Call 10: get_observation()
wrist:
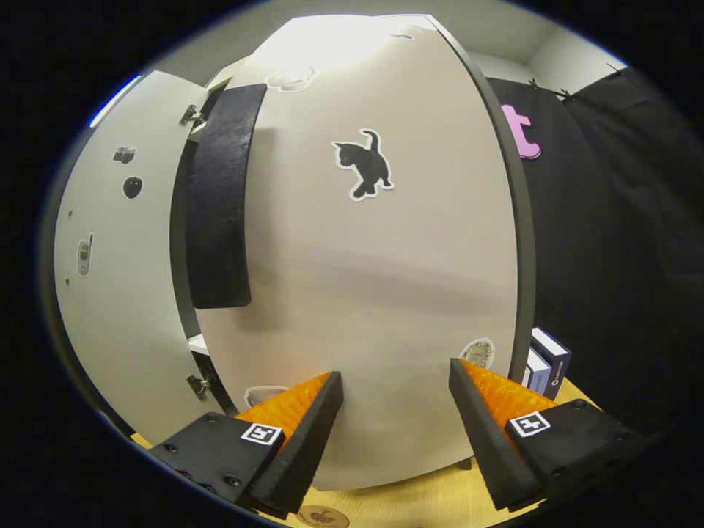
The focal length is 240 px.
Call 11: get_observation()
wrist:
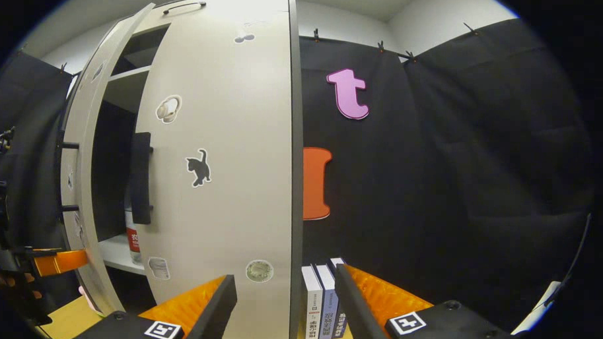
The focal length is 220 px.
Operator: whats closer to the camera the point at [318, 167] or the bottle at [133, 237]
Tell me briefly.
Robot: the bottle at [133, 237]
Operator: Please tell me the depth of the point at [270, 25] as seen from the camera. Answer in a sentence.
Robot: I'd say 32.7 cm.
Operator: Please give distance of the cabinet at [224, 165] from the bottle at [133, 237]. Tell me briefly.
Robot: Roughly 22.9 cm.
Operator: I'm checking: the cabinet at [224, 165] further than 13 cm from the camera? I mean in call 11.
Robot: yes
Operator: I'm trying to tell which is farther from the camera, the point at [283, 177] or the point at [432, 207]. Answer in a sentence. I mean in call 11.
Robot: The point at [432, 207] lies farther out.
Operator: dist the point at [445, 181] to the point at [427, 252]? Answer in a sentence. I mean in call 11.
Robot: I get 38.9 cm.
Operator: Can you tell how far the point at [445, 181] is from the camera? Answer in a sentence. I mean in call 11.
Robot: Its depth is about 79.4 cm.
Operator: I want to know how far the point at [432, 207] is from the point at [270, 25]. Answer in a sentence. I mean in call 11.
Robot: The distance is about 98.7 cm.
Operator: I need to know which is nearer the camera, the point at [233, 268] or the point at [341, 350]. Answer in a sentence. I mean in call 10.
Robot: It looks like the point at [233, 268] is nearer.
